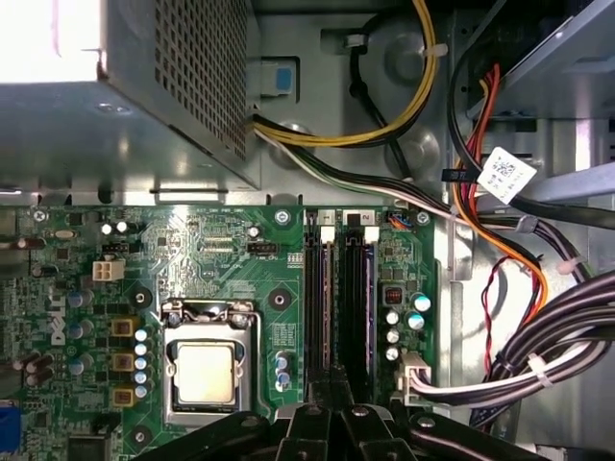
1. Depth estimate for the spot at pixel column 269, row 23, please.
212 millimetres
2. Tell me how far into the scene the motherboard at column 222, row 260 sits, measured from the camera.
202 millimetres
3. Range to the processor socket at column 207, row 369?
196 millimetres
4. What's the depth to the spot at pixel column 570, row 327?
132 millimetres
5. Can you tell how far the spot at pixel column 20, row 33 is from the camera?
60 millimetres
6. Which one is deeper in the image, the spot at pixel column 600, row 219 or the spot at pixel column 294, row 285?
the spot at pixel column 294, row 285
